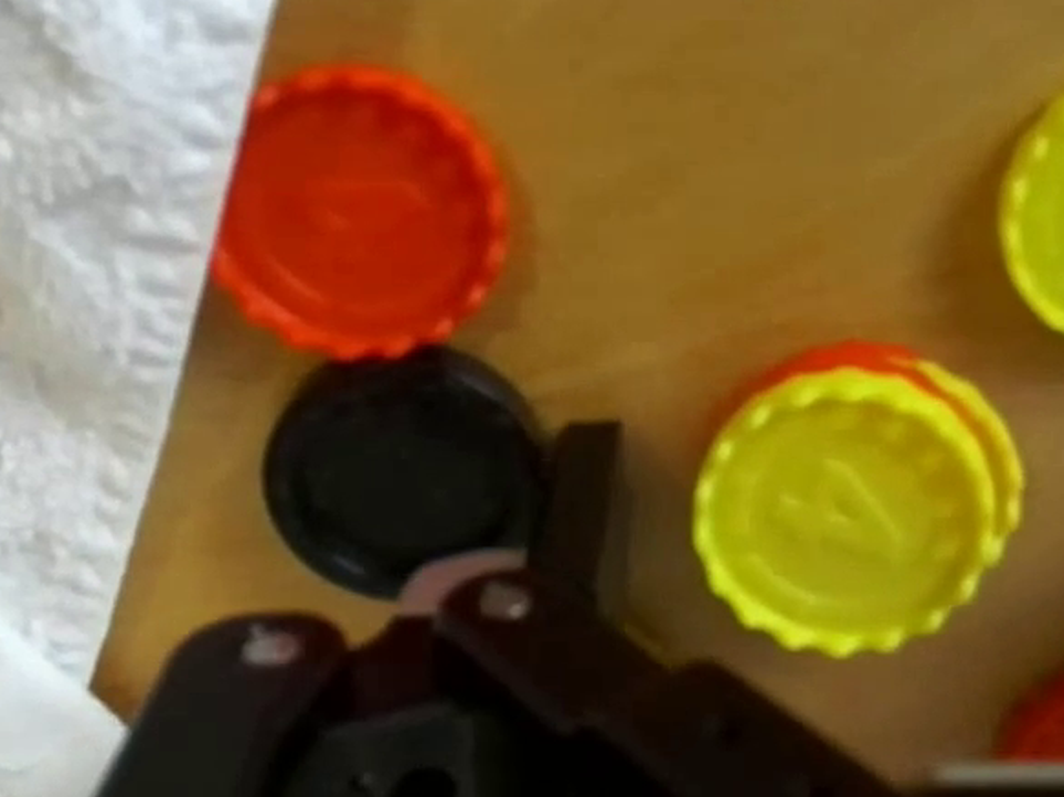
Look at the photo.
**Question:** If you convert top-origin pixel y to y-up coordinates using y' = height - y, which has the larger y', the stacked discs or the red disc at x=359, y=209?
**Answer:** the red disc

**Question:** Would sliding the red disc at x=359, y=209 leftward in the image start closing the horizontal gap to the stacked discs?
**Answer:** no

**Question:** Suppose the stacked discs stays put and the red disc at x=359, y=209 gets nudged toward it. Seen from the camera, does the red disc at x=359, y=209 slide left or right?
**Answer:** right

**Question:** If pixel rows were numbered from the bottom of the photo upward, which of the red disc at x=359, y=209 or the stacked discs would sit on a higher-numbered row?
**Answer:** the red disc

